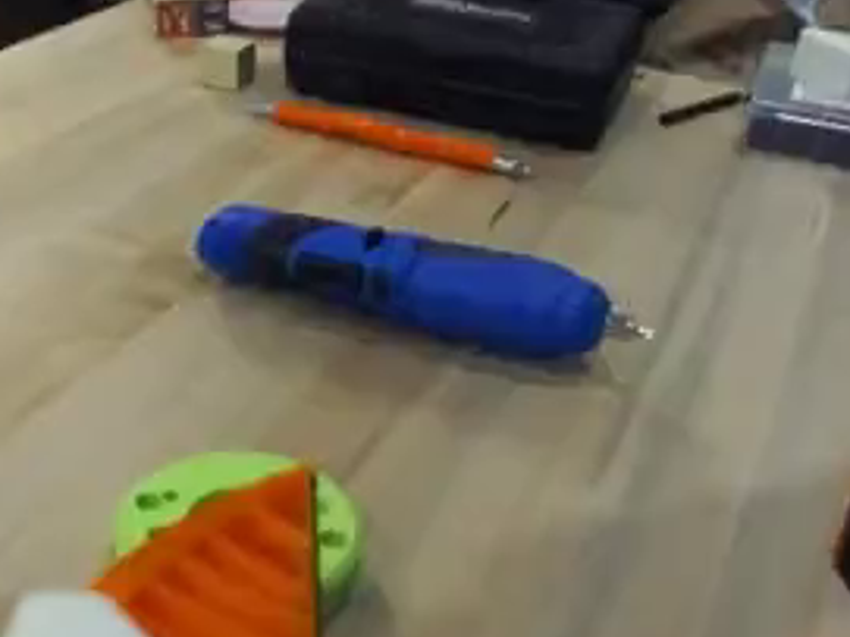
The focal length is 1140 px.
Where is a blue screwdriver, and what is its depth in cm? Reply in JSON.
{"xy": [500, 299], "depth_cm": 52.8}
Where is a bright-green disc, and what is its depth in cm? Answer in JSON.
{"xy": [152, 497], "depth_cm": 42.0}
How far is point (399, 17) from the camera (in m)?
0.801
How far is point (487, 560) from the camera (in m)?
0.433
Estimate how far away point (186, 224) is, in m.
0.648
